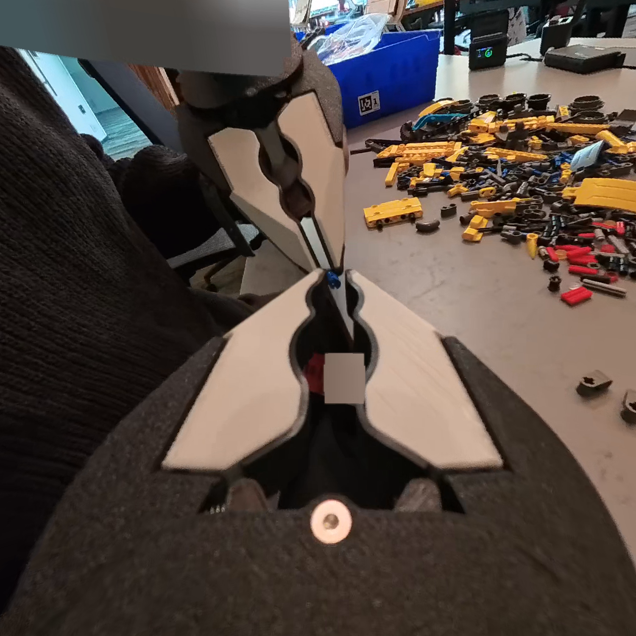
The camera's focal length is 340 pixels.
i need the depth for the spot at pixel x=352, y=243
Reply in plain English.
32.2 centimeters or so.

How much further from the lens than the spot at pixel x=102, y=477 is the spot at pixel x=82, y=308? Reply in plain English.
13.0 centimeters behind.

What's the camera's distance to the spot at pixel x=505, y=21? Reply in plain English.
About 67.6 centimeters from the camera.

